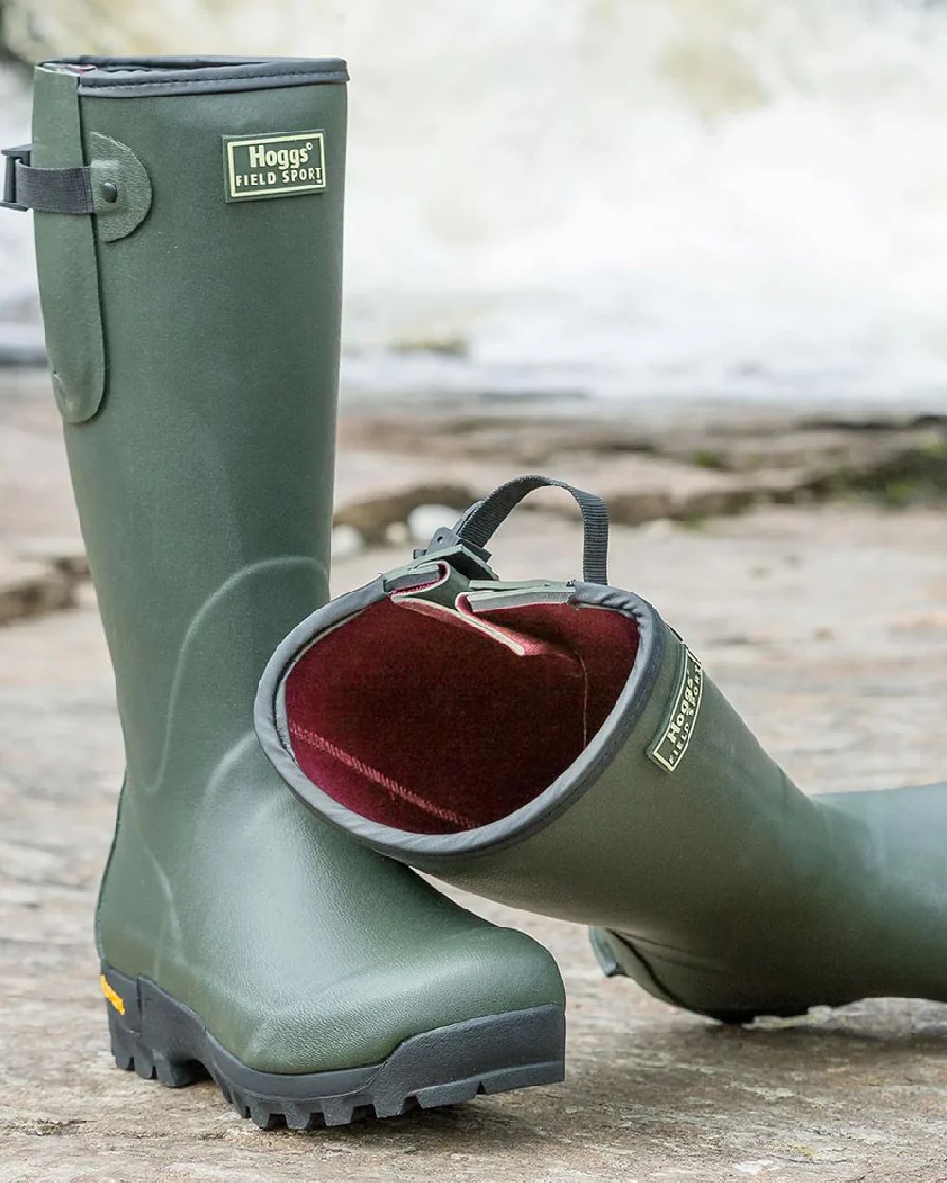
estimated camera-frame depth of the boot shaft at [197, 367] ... 4.0 feet
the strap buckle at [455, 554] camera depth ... 4.0 feet
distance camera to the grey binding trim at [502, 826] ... 3.7 feet
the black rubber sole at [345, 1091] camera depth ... 3.8 feet
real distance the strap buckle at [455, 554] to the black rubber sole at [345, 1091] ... 0.8 feet
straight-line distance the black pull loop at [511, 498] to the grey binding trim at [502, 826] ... 0.6 feet
